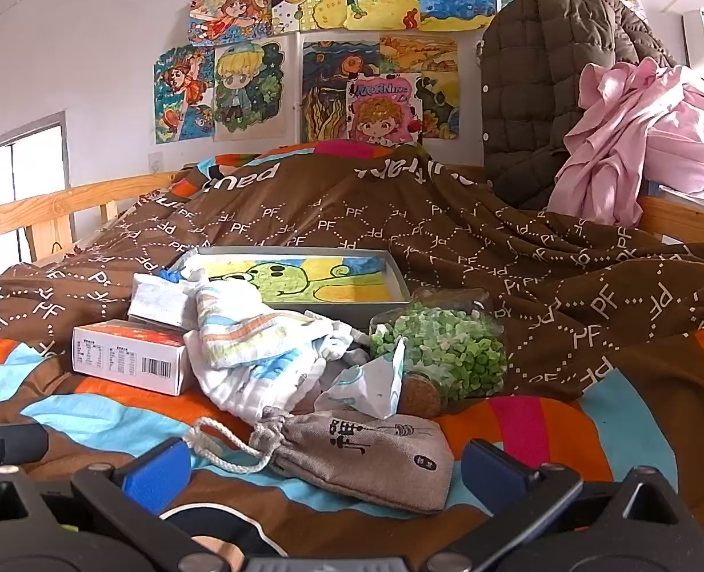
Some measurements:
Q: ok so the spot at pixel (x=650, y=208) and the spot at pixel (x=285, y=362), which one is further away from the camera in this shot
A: the spot at pixel (x=650, y=208)
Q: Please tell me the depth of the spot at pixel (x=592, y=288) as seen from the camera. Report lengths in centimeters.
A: 42 centimeters
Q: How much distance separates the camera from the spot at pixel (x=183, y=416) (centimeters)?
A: 32 centimeters
